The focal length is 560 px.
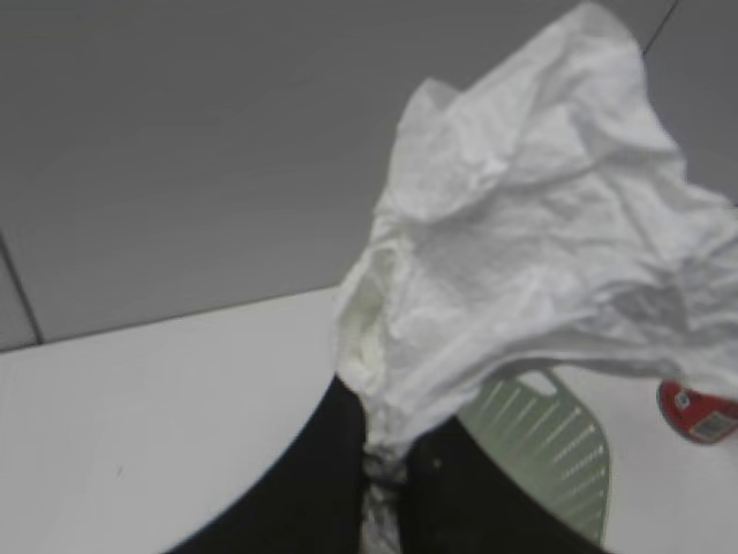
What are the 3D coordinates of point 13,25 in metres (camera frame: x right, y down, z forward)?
(-0.173, -0.113, 0.274)

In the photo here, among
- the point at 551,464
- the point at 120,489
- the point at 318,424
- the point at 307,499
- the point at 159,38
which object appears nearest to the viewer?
the point at 307,499

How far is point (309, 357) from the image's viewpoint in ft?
1.398

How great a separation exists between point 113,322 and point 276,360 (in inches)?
5.53

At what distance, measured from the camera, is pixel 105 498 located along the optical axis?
0.338 m

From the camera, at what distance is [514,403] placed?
1.285 ft

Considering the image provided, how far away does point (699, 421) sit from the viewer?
42.6 cm

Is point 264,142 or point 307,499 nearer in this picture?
point 307,499

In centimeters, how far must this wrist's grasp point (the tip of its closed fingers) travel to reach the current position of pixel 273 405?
29.2

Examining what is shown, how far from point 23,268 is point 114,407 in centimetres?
11.2

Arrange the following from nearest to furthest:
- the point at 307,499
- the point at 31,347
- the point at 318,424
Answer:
the point at 307,499, the point at 318,424, the point at 31,347

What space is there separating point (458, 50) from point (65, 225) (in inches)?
11.23

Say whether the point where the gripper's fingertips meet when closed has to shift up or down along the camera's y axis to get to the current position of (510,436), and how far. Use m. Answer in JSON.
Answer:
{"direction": "down", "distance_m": 0.088}

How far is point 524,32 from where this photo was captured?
1.296 ft

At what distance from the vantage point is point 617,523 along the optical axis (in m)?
0.386

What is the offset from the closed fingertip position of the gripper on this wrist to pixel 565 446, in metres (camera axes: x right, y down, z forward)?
(0.121, 0.086, 0.243)

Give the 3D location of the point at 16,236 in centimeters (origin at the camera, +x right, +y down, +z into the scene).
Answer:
(-22.7, -1.6, 36.4)

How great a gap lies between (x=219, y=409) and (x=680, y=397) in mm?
344

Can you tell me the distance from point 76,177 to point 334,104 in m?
0.168

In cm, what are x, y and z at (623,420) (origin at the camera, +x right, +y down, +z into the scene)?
(19.3, 12.3, 43.9)

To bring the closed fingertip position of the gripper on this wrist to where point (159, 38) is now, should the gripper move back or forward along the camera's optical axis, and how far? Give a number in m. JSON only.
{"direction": "forward", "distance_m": 0.185}

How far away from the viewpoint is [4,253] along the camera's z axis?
369mm

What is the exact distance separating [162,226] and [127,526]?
0.193 metres

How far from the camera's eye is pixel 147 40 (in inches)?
11.95

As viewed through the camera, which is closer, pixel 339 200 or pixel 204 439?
pixel 204 439

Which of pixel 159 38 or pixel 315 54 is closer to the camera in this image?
pixel 159 38

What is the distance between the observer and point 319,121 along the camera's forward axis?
38.8 centimetres
